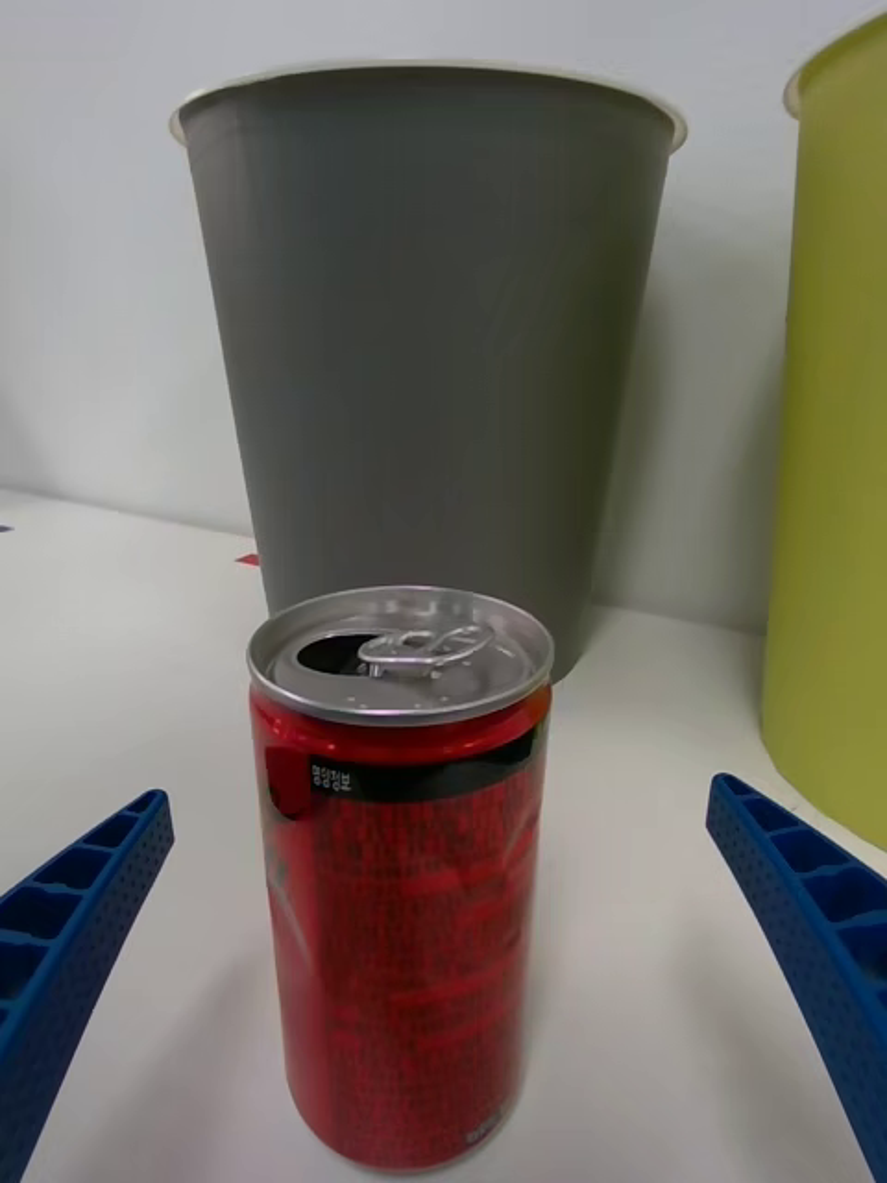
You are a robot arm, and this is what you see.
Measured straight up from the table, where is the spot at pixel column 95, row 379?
11.1 centimetres

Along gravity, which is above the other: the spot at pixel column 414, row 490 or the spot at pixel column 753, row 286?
the spot at pixel column 753, row 286

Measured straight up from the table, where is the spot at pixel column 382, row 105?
21.8 centimetres

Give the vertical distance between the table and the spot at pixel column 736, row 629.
0.0 centimetres

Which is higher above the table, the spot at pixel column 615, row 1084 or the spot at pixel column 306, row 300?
the spot at pixel column 306, row 300

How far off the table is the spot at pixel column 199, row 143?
21.6 centimetres

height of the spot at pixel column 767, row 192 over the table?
21.4 centimetres

